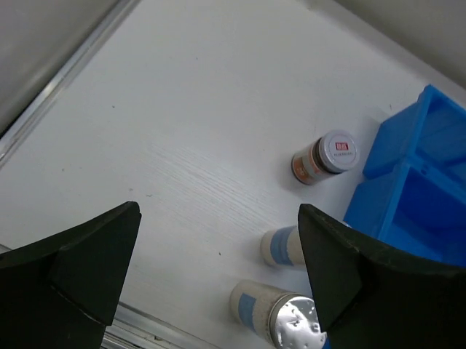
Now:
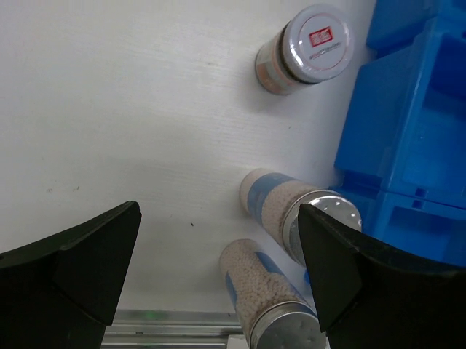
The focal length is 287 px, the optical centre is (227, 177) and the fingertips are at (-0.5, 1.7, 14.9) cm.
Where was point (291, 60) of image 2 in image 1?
[323, 152]
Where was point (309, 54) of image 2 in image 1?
[334, 152]
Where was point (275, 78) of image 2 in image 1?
[307, 166]
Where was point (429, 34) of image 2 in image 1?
[402, 164]
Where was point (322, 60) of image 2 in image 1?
[341, 158]
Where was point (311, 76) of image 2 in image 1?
[334, 165]
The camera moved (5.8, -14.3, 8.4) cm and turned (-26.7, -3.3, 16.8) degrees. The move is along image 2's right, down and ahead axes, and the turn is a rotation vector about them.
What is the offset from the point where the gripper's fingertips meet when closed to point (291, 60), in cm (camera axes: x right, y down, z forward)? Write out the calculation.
In image 1: (323, 152)
Lens distortion: small
With the camera's turn undone = (323, 152) rotated by (26.7, 3.3, -16.8) degrees = (327, -39)
Disparity in y = -39 - 60 = -99 px
Pixels from centre = -39 - 177 = -216 px
Depth = (focal length × move down - pixels from centre × move ahead) / disparity = (287 × (-14.3) - (-216) × 8.4) / (-99) = (-4104.1 - (-1814.4)) / (-99) = -2289.7 / (-99) = 23.1 cm
Right of the camera = (x - centre x) × depth / focal length = (291 - 227) × 23.1 / 287 = 5.2 cm
Down from the camera = (y - centre y) × depth / focal length = (60 - 177) × 23.1 / 287 = -9.4 cm
Offset = (right, down, depth) - fingertips = (5.2, -9.4, 23.1) - (-0.5, 1.7, 14.9) = (5.7, -11.1, 8.2) cm
Between the fingers? no
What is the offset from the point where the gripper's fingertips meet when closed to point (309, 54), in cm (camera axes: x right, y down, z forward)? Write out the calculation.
In image 1: (334, 152)
Lens distortion: small
With the camera's turn undone = (334, 152) rotated by (26.7, 3.3, -16.8) degrees = (340, -44)
Disparity in y = -44 - 54 = -98 px
Pixels from centre = -44 - 177 = -221 px
Depth = (focal length × move down - pixels from centre × move ahead) / disparity = (287 × (-14.3) - (-221) × 8.4) / (-98) = (-4104.1 - (-1856.4)) / (-98) = -2247.7 / (-98) = 22.9 cm
Right of the camera = (x - centre x) × depth / focal length = (309 - 227) × 22.9 / 287 = 6.5 cm
Down from the camera = (y - centre y) × depth / focal length = (54 - 177) × 22.9 / 287 = -9.8 cm
Offset = (right, down, depth) - fingertips = (6.5, -9.8, 22.9) - (-0.5, 1.7, 14.9) = (7.0, -11.5, 8.0) cm
Between the fingers? no
